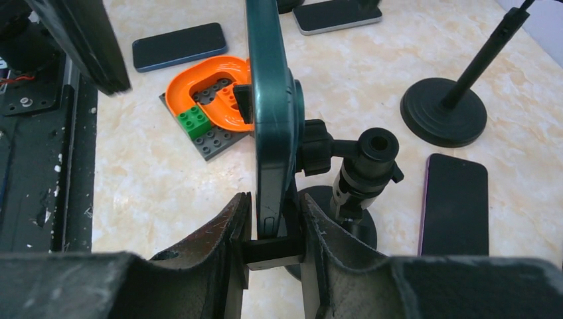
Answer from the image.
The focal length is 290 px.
Operator: Out of the teal phone at <269, 100> and the black phone stand at <362, 166>, which one is the farther away?
Robot: the black phone stand
Operator: I want the depth gap: how far behind the spot at <304, 205> is the spot at <409, 32>? Answer in m.
Robot: about 0.361 metres
Operator: Give the 3D distance separating the teal phone at <269, 100> and the black phone stand at <362, 166>. Answer in m.
Robot: about 0.087 metres
Operator: Estimate the distance between the camera and the spot at <314, 165>. Answer in m.
Robot: about 0.129 metres
Operator: Out of the spot at <27, 151> and the spot at <258, 41>, which is closer in?
Robot: the spot at <258, 41>
Operator: Tell me the distance from the viewpoint to the spot at <205, 176>. Answer in m.
Robot: about 0.358 metres
Operator: Find the real distance, not the image one, between the spot at <409, 32> and the spot at <258, 41>. Answer in m.
Robot: about 0.510 metres
